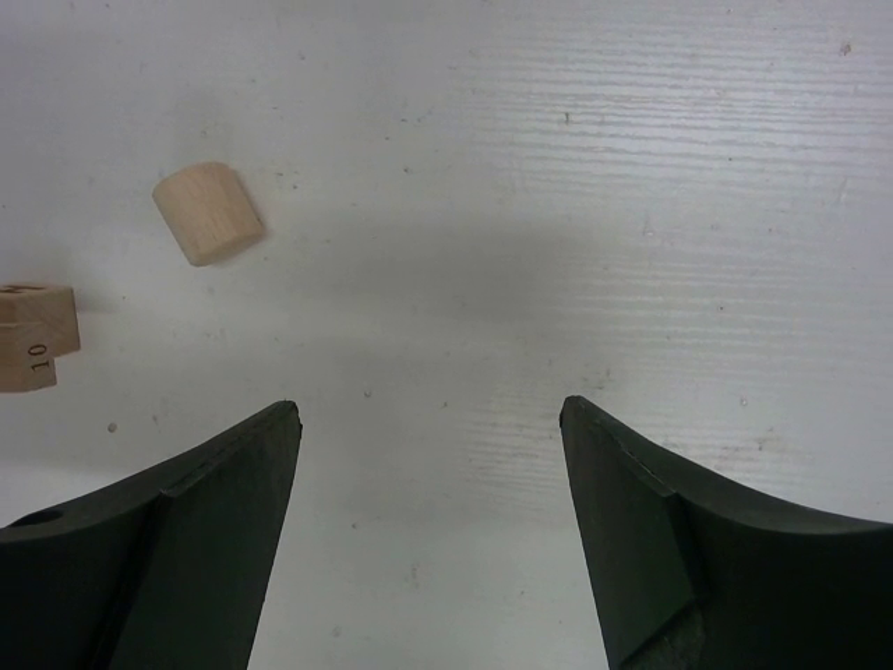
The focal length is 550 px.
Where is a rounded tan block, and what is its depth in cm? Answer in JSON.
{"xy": [203, 203], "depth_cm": 19.2}
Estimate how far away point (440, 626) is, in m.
0.248
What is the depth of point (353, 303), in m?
0.219
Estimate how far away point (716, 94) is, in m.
0.179
